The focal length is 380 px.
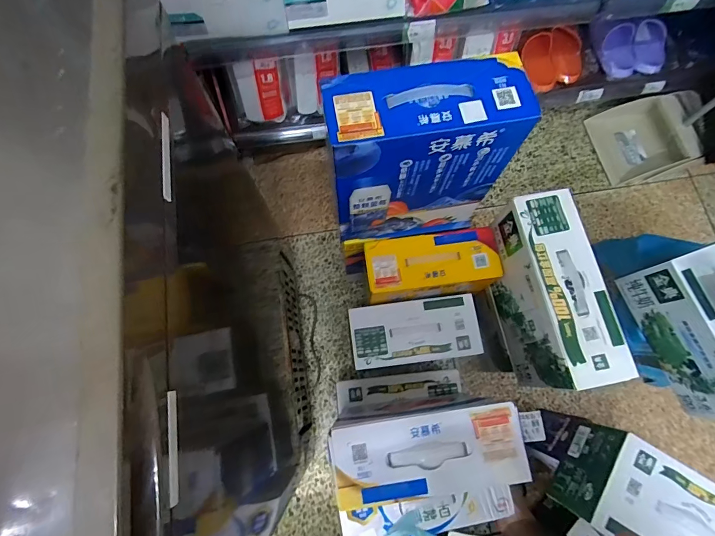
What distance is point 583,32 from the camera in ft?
3.865

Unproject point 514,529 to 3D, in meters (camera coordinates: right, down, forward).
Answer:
(0.318, 0.528, 0.761)

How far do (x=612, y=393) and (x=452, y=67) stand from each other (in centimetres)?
96.5

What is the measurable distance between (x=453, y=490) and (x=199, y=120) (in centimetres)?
90.6

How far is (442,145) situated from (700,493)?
2.286 ft

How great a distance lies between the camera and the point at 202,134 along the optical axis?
0.779 metres

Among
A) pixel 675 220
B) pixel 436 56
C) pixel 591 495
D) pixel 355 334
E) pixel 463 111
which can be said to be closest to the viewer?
pixel 463 111

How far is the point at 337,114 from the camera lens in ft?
1.535

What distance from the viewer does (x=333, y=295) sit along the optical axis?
1.066 m

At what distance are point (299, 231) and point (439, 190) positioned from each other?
58.9cm

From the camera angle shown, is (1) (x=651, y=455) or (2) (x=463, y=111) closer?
(2) (x=463, y=111)

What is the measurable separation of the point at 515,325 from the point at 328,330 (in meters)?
0.494

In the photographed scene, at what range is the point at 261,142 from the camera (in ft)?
3.706

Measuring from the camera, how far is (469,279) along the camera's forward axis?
30.02 inches

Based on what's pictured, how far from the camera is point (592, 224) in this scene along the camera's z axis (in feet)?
3.824

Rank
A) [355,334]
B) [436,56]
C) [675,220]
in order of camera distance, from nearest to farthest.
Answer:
[355,334] → [436,56] → [675,220]

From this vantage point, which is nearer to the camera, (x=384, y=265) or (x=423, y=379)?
(x=384, y=265)

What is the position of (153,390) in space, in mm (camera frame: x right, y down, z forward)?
(-128, 77, 237)

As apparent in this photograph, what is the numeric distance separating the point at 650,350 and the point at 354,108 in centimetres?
74.5

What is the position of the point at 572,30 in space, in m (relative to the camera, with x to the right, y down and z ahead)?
(0.683, -0.756, 1.196)

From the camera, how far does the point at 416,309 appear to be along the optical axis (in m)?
0.832

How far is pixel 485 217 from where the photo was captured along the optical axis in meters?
1.173

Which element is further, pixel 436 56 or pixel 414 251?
pixel 436 56
